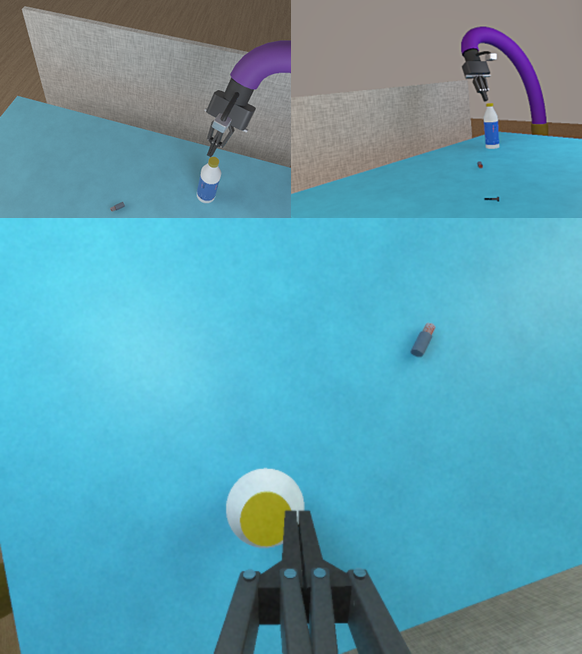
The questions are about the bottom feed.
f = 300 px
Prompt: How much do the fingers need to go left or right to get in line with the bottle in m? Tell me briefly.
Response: Approximately 0.019 metres to the left.

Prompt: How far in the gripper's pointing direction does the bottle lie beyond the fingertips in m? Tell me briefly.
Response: Roughly 0.015 metres ahead of the tips.

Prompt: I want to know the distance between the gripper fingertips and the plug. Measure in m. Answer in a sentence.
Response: I estimate 0.327 metres.

